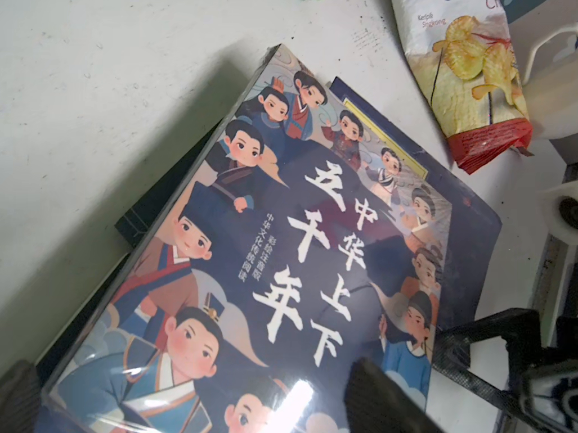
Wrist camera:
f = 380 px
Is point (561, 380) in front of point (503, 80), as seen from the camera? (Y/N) Y
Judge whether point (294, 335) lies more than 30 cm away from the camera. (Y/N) N
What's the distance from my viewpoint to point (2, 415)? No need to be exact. Point (2, 415) sits about 7 cm away.
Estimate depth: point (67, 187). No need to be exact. I'd say 18 cm.
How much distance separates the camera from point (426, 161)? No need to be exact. Looks like 36 cm.
